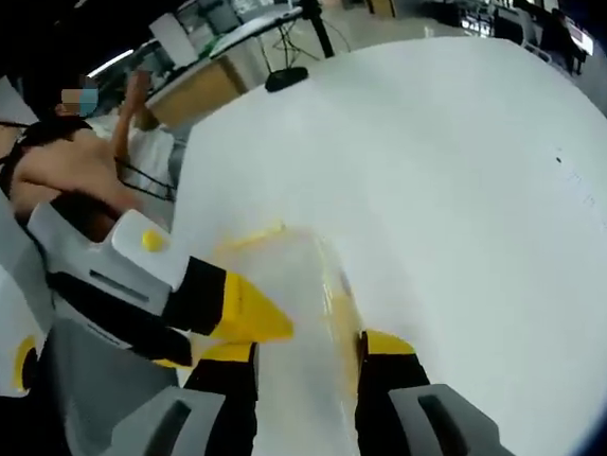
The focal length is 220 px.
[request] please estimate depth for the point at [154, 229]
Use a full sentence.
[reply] Relative to the camera, the point at [154, 229] sits at a depth of 6.6 centimeters.
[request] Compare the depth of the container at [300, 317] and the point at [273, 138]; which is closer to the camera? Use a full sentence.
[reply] From the camera's viewpoint, the closer of the container at [300, 317] and the point at [273, 138] is the container at [300, 317].
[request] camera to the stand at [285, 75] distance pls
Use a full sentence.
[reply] From where the picture was taken, the stand at [285, 75] is about 41.4 centimeters away.
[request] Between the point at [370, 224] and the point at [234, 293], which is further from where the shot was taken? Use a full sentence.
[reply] Depth comparison of the point at [234, 293] and the point at [370, 224]: the farther is the point at [370, 224].
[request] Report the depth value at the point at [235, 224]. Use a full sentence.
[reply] The camera sees the point at [235, 224] at a depth of 28.0 centimeters.
